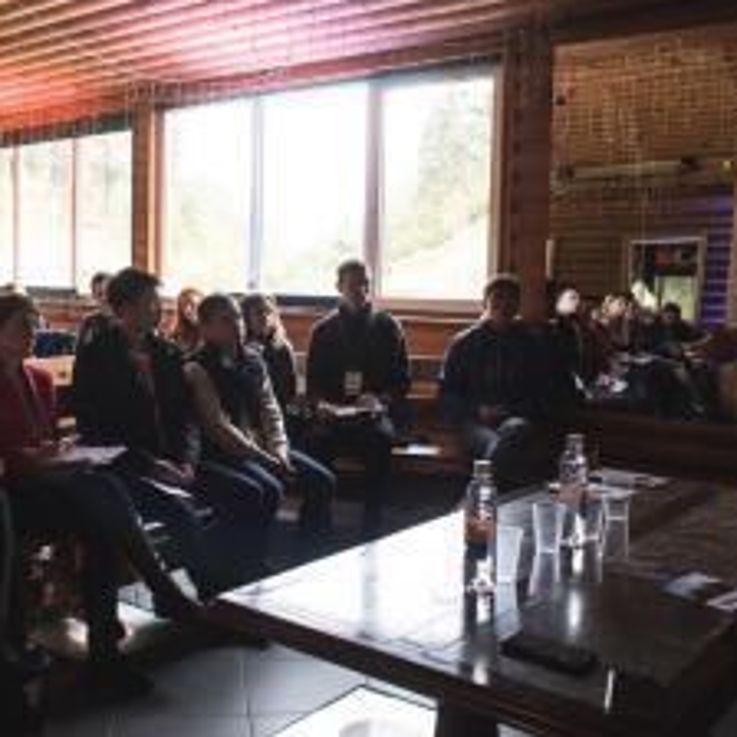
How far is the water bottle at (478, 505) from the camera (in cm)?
197.1
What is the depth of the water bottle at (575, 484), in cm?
234.6
